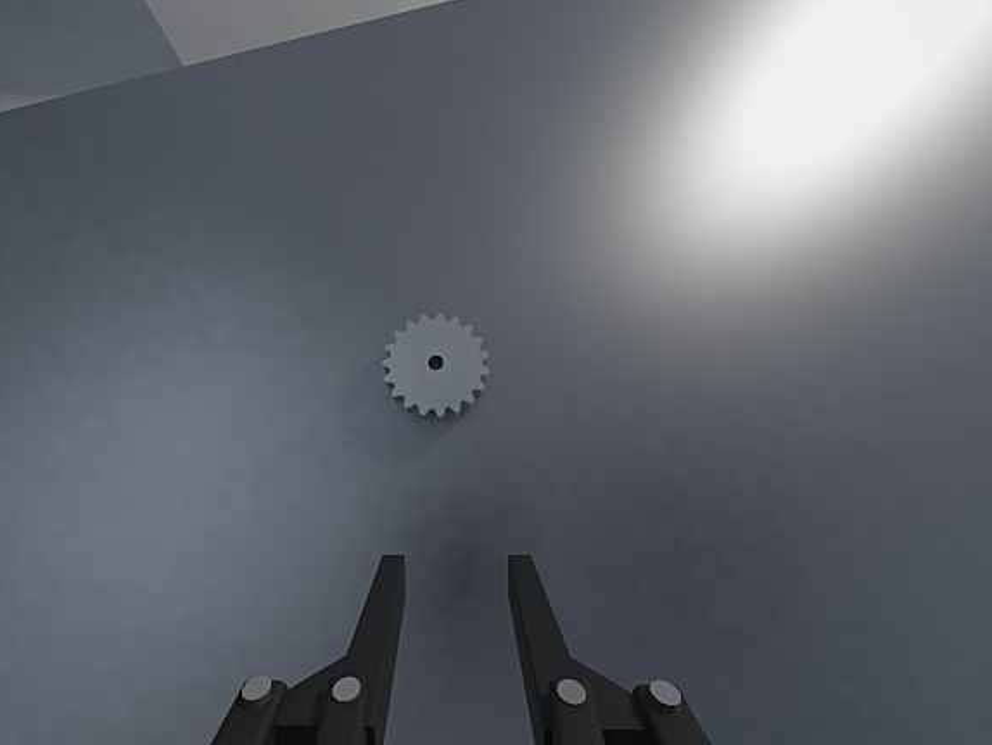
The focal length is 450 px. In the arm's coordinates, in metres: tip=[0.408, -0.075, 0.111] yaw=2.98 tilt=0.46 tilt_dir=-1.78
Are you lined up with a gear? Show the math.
Gear: pixel (436, 350)
Going straight down, the gripper lands at: (451, 542)
Error right in the picture ~ -0.006 m
Error up in the picture ~ 0.091 m
Picture right, in the arm's axes = (cos(yaw), sin(yaw)) = (cos(2.98), sin(2.98)) = (-0.987, 0.161)
Picture up, in the arm's axes = (-sin(yaw), cos(yaw)) = (-0.161, -0.987)
Move = error right * picture right + error up * picture up = -0.006 * (-0.987, 0.161) + 0.091 * (-0.161, -0.987) = (-0.009, -0.091) m
Goal = tip + move = (0.408, -0.075) + (-0.009, -0.091) = (0.399, -0.166) m
Length of the move = sqrt((-0.009)**2 + (-0.091)**2) = 0.091 m
Lined up (within 0.02 m)? 0.091 >= 0.02, so no
